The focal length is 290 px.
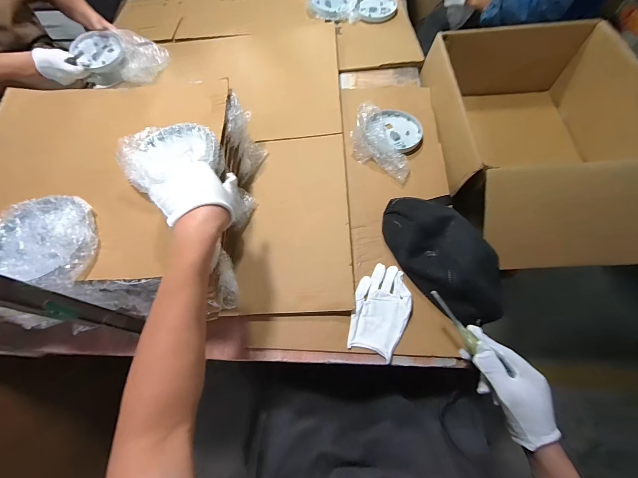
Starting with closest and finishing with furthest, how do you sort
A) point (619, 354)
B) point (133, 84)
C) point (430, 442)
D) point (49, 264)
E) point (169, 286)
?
point (169, 286) → point (49, 264) → point (430, 442) → point (133, 84) → point (619, 354)

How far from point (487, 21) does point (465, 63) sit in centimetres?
16.2

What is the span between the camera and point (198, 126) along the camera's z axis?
0.49 meters

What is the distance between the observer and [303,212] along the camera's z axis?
60.2 cm

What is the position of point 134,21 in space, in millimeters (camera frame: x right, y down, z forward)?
(-602, -712, 932)

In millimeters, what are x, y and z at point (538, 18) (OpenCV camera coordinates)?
(574, -577, 745)

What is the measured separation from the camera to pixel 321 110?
734 millimetres

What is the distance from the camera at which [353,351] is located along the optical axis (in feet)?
1.62

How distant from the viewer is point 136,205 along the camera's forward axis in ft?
1.44

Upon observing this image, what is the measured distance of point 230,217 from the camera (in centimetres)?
38.3

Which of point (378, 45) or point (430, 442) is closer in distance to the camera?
point (430, 442)

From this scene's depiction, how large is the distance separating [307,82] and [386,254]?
1.775 ft

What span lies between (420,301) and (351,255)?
151 millimetres

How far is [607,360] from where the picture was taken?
3.149 ft

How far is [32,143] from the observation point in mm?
519

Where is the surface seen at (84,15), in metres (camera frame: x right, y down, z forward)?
(-0.670, -0.639, 0.816)

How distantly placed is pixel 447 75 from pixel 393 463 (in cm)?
82.3

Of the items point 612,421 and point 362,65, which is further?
point 612,421

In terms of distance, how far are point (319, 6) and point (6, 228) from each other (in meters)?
1.00

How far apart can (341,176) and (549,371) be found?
44.35 inches

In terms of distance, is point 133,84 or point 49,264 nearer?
point 49,264

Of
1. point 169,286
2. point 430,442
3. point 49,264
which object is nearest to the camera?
point 169,286

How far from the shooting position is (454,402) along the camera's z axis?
0.55 meters
